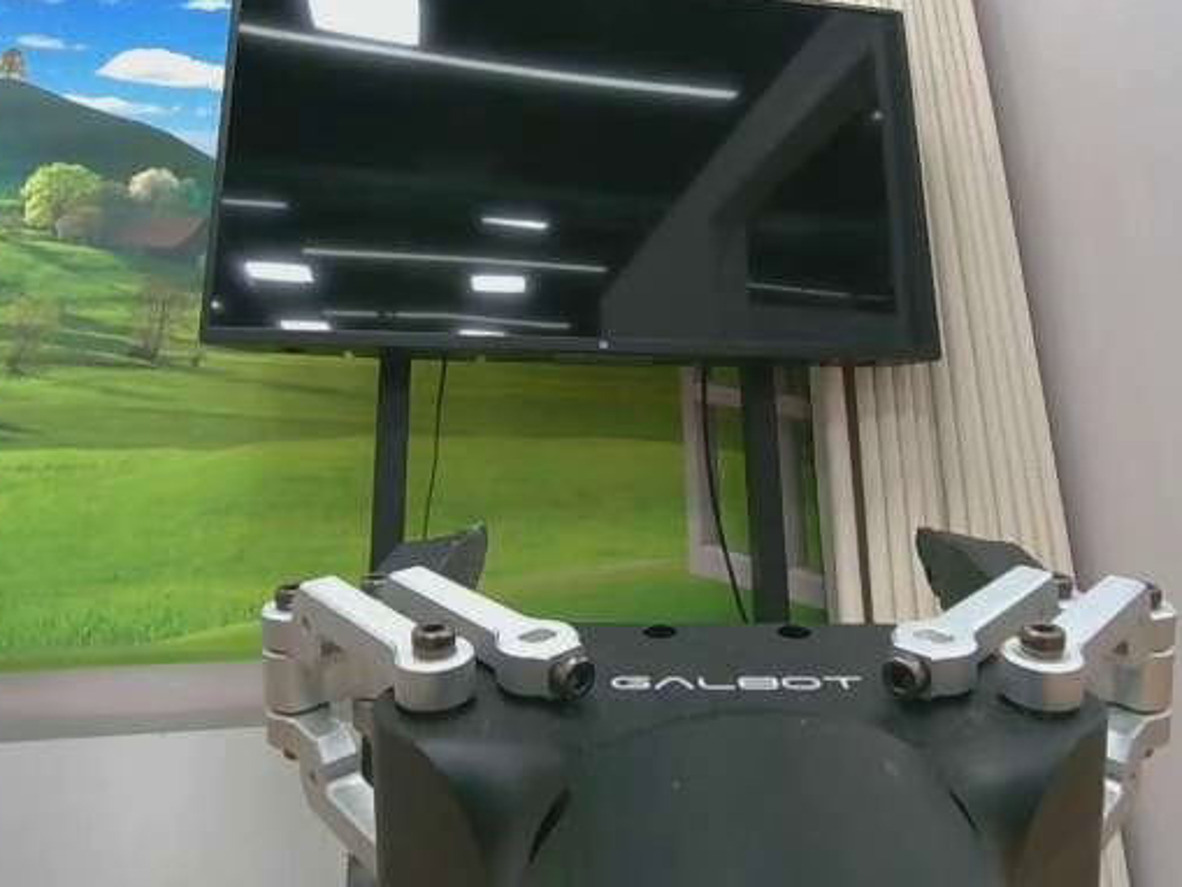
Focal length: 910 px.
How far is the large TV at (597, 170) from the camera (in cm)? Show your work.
Physical size ≈ 94.5 cm
Edge pixels: (222, 138), (923, 199)
Apparent size = sqrt((923 - 222)^2 + (199 - 138)^2) = 704 px
Depth = focal length * physical size / apparent size = 910 * 94.5 / 704 = 122.2 cm
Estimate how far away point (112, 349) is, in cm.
127.5
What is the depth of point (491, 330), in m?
1.128
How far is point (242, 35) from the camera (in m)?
1.142
